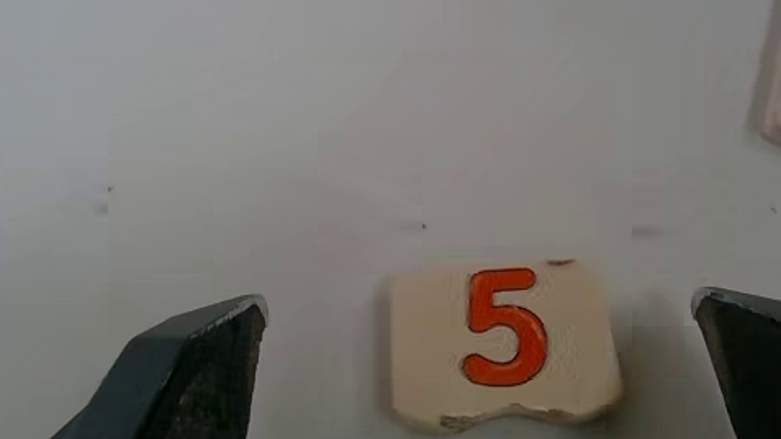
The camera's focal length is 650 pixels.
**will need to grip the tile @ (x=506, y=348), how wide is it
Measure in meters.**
0.025 meters

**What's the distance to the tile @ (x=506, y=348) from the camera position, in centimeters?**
10.1 centimeters

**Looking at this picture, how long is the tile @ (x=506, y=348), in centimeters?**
3.6 centimeters

